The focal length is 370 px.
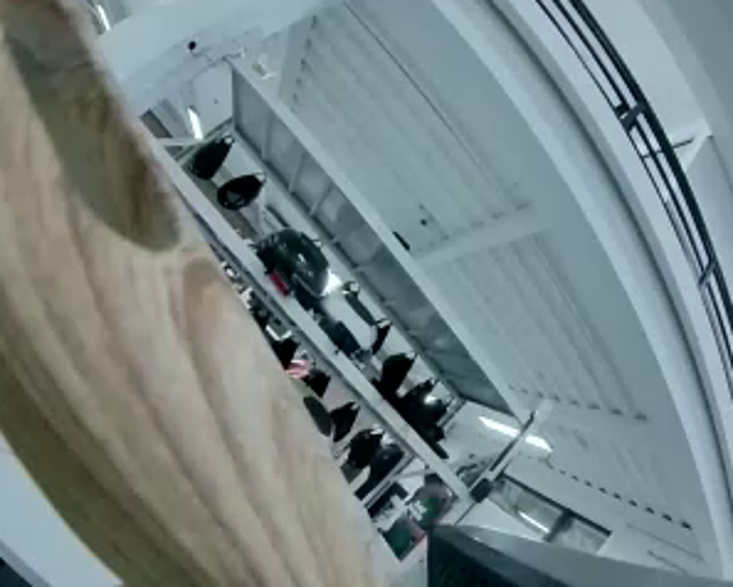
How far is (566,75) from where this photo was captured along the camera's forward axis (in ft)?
4.80

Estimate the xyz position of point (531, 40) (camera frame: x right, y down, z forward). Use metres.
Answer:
(0.713, -1.157, 1.468)

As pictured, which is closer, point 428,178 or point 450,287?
point 428,178

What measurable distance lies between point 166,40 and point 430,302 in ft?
4.31

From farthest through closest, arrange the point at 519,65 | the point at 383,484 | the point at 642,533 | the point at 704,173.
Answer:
the point at 642,533 > the point at 704,173 > the point at 383,484 > the point at 519,65

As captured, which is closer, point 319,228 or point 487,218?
point 319,228

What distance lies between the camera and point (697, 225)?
222.9cm

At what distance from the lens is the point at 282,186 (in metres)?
1.86

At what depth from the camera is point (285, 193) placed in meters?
1.87

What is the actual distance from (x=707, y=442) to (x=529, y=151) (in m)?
2.32

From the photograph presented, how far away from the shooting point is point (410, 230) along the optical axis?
340.9 cm

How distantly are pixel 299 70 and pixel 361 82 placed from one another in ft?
2.35

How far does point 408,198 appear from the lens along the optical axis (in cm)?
312.0

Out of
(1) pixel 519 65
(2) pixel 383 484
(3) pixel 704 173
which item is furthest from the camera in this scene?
(3) pixel 704 173

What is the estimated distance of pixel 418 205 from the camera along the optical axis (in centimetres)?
307.7

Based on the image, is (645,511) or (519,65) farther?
(645,511)

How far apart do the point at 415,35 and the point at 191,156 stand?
135.8 cm

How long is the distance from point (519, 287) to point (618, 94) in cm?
151.9

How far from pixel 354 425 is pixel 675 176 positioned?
276.8 cm

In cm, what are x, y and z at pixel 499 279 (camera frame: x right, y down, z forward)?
(105.6, -12.5, 288.3)

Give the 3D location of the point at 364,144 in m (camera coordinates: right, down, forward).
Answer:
(-0.025, -1.227, 3.026)

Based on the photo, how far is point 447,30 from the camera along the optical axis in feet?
4.85

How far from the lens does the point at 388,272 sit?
1668mm
